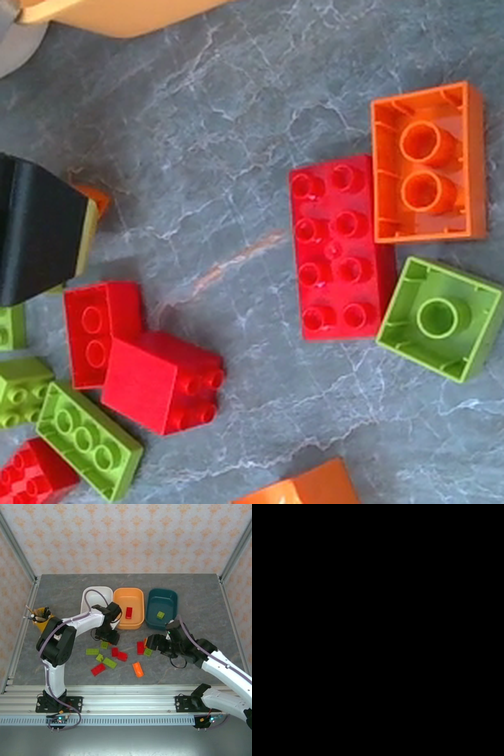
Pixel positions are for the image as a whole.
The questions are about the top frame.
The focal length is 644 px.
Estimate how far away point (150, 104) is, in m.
0.30
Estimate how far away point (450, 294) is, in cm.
20.7
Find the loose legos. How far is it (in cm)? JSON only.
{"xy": [343, 268], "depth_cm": 22.5}
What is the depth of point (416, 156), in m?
0.21
